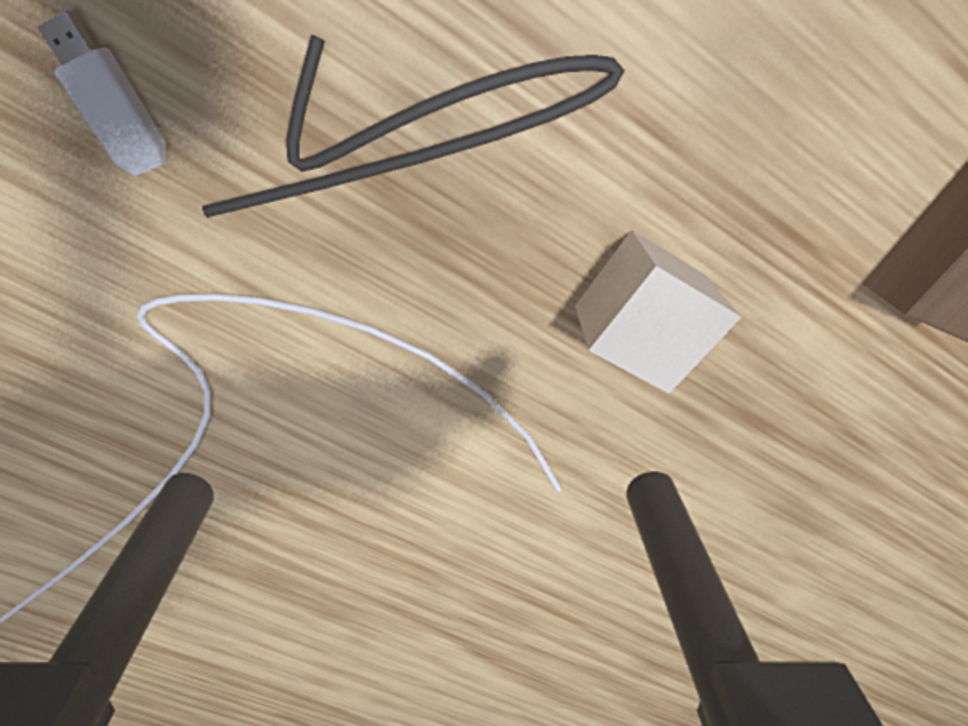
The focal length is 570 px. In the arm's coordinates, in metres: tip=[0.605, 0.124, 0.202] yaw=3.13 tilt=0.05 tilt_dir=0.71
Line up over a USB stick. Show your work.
USB stick: at (104, 96)
Going straight down, the gripper lands at: (444, 299)
Error right in the picture ~ -0.111 m
Error up in the picture ~ 0.077 m
Picture right, in the arm's axes = (cos(yaw), sin(yaw)) = (cos(3.13), sin(3.13)) = (-1.000, 0.012)
Picture up, in the arm's axes = (-sin(yaw), cos(yaw)) = (-0.012, -1.000)
Move = error right * picture right + error up * picture up = -0.111 * (-1.000, 0.012) + 0.077 * (-0.012, -1.000) = (0.110, -0.078) m
Goal = tip + move = (0.605, 0.124) + (0.110, -0.078) = (0.715, 0.046) m
Distance to move = sqrt(0.110**2 + (-0.078)**2) = 0.135 m
Lined up before the move (within 0.02 m)? 0.135 >= 0.02, so no
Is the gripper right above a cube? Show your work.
Cube: at (653, 313)
Going straight down, the gripper lands at: (444, 299)
Error right in the picture ~ 0.074 m
Error up in the picture ~ 0.013 m (measured parallel to the ground, though from here the point appears below the landing spot)
Picture right, in the arm's axes = (cos(yaw), sin(yaw)) = (cos(3.13), sin(3.13)) = (-1.000, 0.012)
Picture up, in the arm's axes = (-sin(yaw), cos(yaw)) = (-0.012, -1.000)
Move = error right * picture right + error up * picture up = 0.074 * (-1.000, 0.012) + 0.013 * (-0.012, -1.000) = (-0.074, -0.012) m
Goal = tip + move = (0.605, 0.124) + (-0.074, -0.012) = (0.531, 0.112) m
Distance to move = sqrt((-0.074)**2 + (-0.012)**2) = 0.075 m
Lined up (within 0.02 m)? 0.075 >= 0.02, so no
